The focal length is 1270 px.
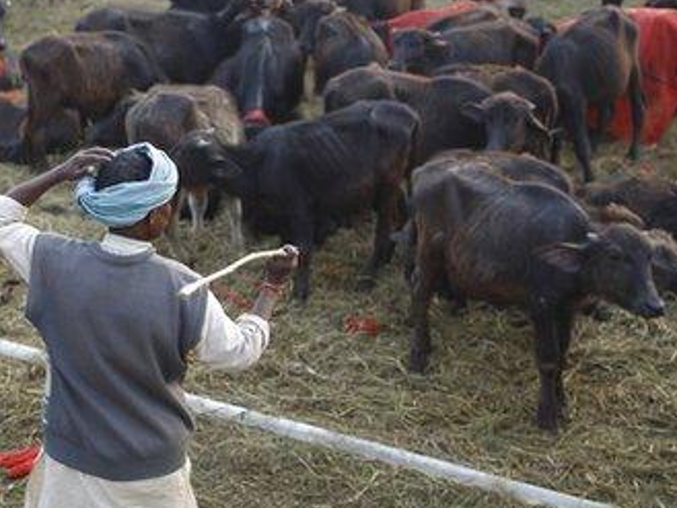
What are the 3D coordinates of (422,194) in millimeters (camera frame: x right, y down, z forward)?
(478, -353, 7530)

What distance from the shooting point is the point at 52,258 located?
12.8ft

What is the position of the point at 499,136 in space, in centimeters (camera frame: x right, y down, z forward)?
(109, -82, 899)

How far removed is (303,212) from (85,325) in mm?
4696

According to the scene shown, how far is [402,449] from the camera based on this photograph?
21.5 ft

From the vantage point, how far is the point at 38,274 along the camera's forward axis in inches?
153

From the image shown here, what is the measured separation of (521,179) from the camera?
7705 mm

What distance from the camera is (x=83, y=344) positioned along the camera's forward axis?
3871mm

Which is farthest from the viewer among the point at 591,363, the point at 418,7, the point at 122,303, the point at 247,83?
the point at 418,7

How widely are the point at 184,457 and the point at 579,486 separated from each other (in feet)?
9.02

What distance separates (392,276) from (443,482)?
268 cm

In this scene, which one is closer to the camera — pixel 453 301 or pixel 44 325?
pixel 44 325

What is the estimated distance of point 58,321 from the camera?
388 centimetres

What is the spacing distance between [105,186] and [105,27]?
8.35 meters

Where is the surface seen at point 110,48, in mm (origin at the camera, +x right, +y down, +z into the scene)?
(-1964, -1770, 10730)

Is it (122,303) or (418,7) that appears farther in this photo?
(418,7)

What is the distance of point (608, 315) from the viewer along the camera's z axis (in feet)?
26.8

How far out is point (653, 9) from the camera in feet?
39.0

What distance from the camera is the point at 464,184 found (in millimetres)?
7385

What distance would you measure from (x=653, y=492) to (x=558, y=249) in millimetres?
1258

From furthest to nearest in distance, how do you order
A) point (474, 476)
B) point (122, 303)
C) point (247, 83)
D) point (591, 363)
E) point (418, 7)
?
1. point (418, 7)
2. point (247, 83)
3. point (591, 363)
4. point (474, 476)
5. point (122, 303)

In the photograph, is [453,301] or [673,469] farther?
[453,301]

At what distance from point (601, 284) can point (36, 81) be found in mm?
5516
